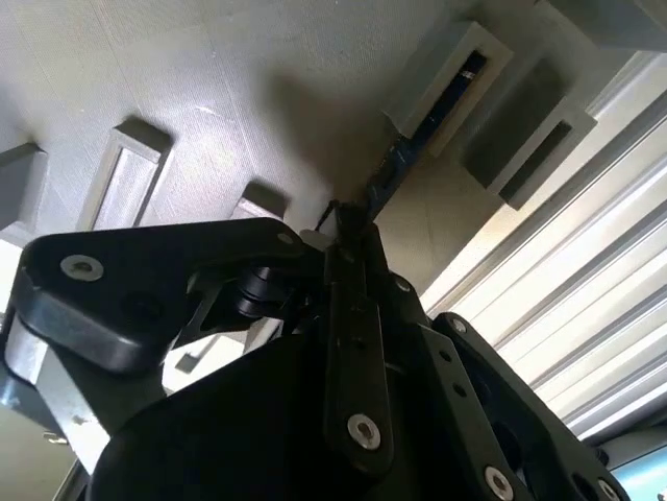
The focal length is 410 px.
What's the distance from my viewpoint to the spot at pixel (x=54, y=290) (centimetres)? ~7cm
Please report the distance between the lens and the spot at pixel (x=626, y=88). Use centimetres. ~15cm
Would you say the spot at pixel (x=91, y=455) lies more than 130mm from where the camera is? no
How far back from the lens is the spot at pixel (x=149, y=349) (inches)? ~3in
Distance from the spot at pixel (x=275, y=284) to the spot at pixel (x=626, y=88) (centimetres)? ~14cm
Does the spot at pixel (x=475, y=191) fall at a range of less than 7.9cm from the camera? no
